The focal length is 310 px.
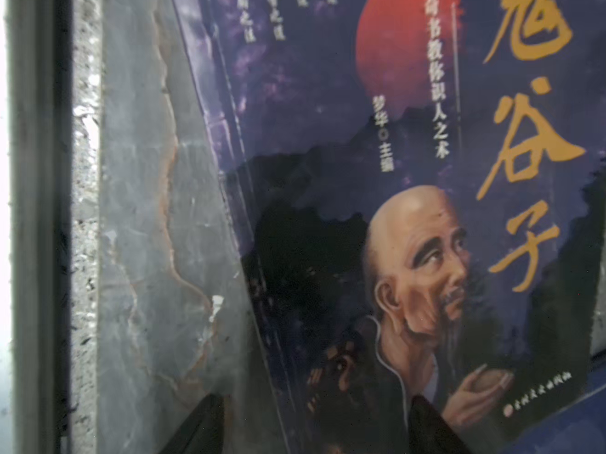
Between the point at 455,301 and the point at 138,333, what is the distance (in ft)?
0.36

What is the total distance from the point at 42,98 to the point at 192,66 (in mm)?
39

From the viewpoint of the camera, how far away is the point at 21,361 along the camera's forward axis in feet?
0.29

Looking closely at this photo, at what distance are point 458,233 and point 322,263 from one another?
5.3 cm

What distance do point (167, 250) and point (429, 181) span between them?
87mm

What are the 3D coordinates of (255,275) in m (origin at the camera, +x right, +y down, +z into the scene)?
(-0.014, 0.014, 0.092)

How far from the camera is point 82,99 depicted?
8.6cm

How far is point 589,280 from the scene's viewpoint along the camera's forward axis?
0.13 metres

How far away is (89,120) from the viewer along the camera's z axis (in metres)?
0.09

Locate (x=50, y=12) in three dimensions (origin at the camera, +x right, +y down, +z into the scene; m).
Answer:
(-0.063, -0.051, 0.081)

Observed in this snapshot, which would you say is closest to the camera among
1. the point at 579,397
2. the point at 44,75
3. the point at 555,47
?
the point at 44,75

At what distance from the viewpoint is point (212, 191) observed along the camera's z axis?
0.10 m

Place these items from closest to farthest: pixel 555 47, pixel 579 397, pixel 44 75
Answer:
pixel 44 75 → pixel 555 47 → pixel 579 397

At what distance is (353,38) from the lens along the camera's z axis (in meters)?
0.09

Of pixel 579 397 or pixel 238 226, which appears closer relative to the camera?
pixel 238 226

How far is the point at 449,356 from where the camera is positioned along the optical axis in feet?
0.39

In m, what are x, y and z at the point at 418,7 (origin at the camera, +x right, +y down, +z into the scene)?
(0.035, -0.061, 0.092)

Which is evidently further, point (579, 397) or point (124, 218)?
point (579, 397)

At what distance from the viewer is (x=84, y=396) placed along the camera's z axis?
0.10 metres

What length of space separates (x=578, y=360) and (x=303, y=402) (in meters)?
0.14

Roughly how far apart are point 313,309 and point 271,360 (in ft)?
0.07

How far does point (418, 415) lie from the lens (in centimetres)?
8.3
